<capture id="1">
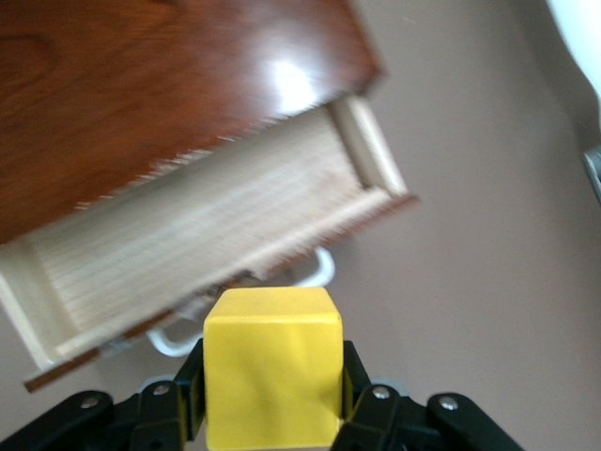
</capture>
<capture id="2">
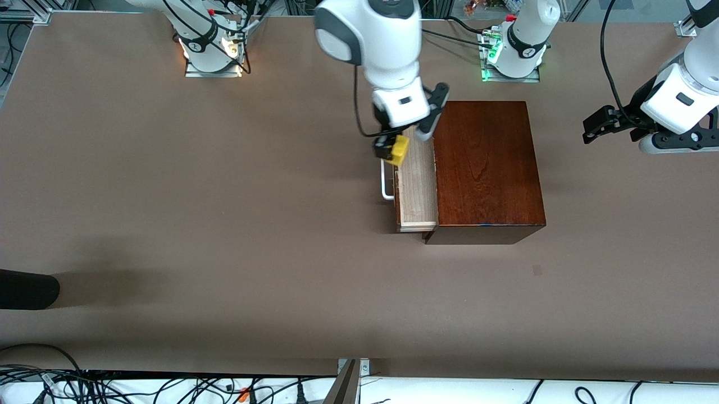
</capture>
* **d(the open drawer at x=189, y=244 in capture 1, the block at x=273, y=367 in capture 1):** 9 inches
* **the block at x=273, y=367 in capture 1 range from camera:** 5 inches
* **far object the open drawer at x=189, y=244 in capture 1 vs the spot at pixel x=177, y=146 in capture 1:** The open drawer at x=189, y=244 in capture 1
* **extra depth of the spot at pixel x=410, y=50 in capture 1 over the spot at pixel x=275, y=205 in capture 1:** 5 inches
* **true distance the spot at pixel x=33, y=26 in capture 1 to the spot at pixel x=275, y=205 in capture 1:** 9 inches
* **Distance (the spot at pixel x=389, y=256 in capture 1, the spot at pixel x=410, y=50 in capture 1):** 11 inches
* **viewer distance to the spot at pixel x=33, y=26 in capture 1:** 10 inches
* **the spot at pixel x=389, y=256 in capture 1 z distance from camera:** 19 inches
